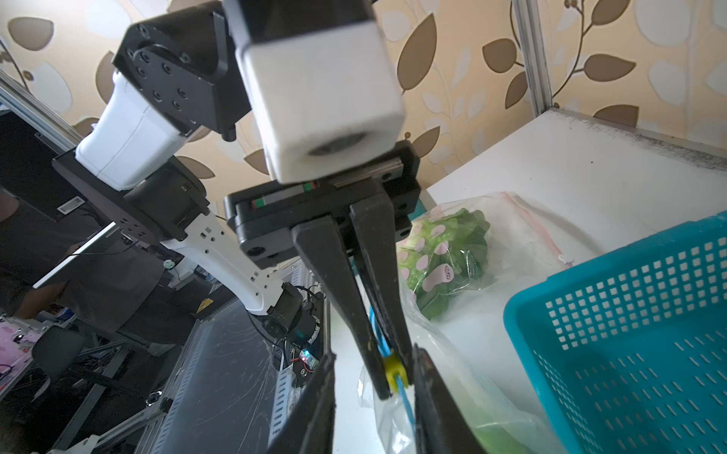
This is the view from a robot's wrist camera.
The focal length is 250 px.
When you look at this picture and think about how far things are from the camera, which would you say is nearer, the spot at (166, 28) or the spot at (296, 393)?
Options: the spot at (296, 393) | the spot at (166, 28)

the spot at (166, 28)

When you look at this picture and think about how far things are from the camera, which would you say is nearer, the spot at (252, 215) or the spot at (80, 181)?
Options: the spot at (252, 215) | the spot at (80, 181)

the spot at (252, 215)

When you look at this picture and think about how far things are from the camera, which would you say is nearer, the spot at (343, 312) or the spot at (656, 80)?
Options: the spot at (343, 312) | the spot at (656, 80)

the spot at (343, 312)

Camera distance of the spot at (332, 201)?
Options: 3.5 inches | 5.1 inches

5.1 inches

Checking: how far is the spot at (252, 215) from the spot at (296, 393)?
Options: 9.7 inches | 4.8 inches | 19.5 inches | 2.4 inches

19.5 inches

